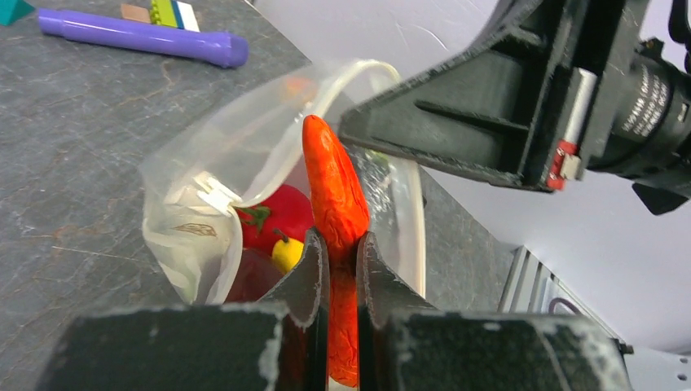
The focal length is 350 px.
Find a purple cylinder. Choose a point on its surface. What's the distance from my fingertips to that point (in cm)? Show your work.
Where the fingertips would meet: at (346, 240), depth ≈ 14.9 cm
Purple cylinder: at (219, 48), depth ≈ 48.3 cm
Ahead = object depth - fingertip depth = 48.3 - 14.9 = 33.4 cm
Right of the fingertips ≈ -17.9 cm
Down from the fingertips ≈ -22.3 cm
Total distance = √(ahead² + right² + down²) = √(33.4² + (-17.9)² + (-22.3)²) = 44.0 cm
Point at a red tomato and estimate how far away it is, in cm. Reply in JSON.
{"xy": [277, 221], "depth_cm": 28.7}
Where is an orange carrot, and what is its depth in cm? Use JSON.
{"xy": [339, 204], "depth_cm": 12.6}
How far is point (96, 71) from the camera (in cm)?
40.7
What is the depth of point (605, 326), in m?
0.62
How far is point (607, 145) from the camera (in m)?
0.16
